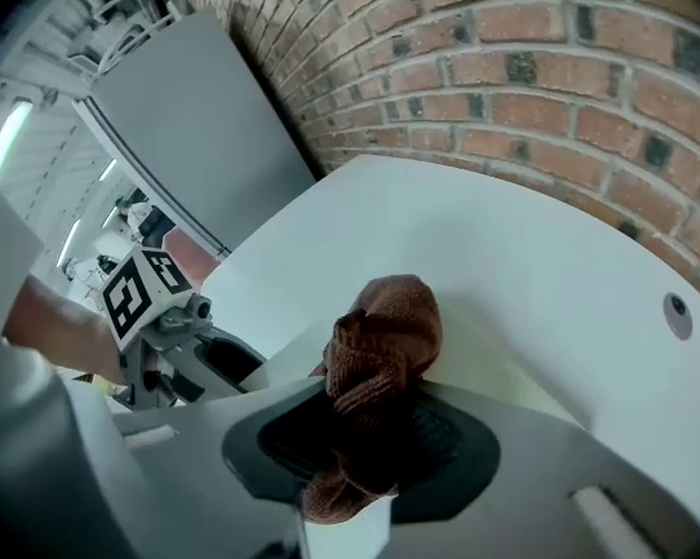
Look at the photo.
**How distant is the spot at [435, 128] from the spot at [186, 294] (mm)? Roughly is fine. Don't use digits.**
four hundred fifty-two millimetres

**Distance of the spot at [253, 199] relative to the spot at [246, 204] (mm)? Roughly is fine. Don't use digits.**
thirty-eight millimetres

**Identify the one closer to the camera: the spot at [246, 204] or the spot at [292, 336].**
the spot at [292, 336]

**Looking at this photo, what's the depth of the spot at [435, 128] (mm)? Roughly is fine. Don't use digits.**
two hundred eighty-six millimetres

